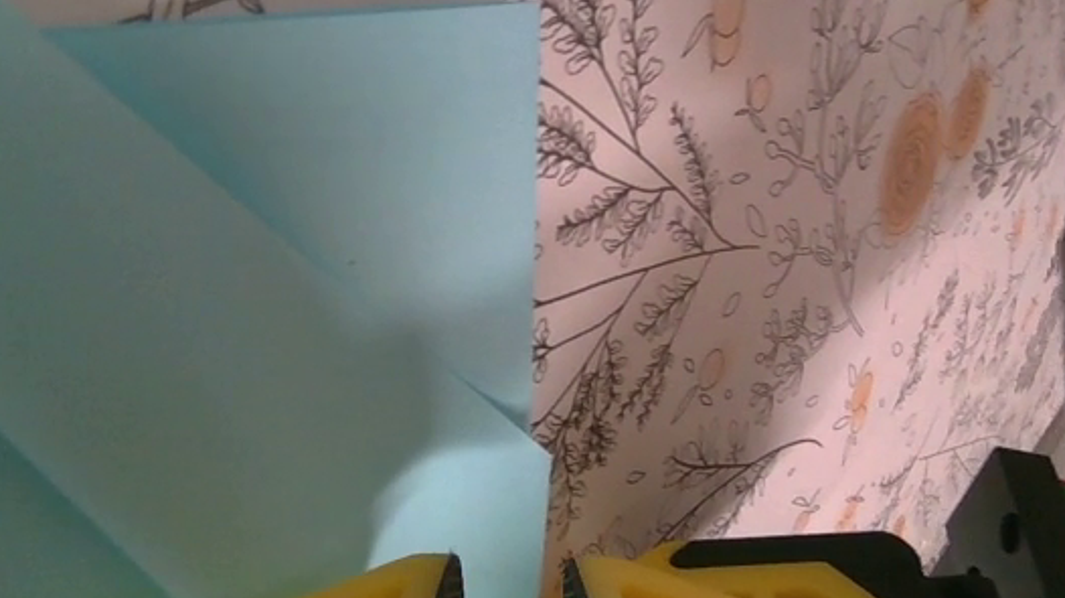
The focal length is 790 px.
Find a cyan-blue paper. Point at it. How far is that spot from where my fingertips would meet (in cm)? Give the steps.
Where the fingertips would meet: at (514, 590), depth ≈ 9.4 cm
Cyan-blue paper: at (270, 440), depth ≈ 9.0 cm
Ahead = object depth - fingertip depth = 9.0 - 9.4 = -0.4 cm
Right of the fingertips ≈ -2.8 cm
Down from the fingertips ≈ -1.8 cm
Distance = √(ahead² + right² + down²) = √((-0.4)² + (-2.8)² + (-1.8)²) = 3.4 cm
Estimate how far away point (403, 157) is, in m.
0.09
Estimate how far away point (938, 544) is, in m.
0.36
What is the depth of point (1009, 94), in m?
0.26
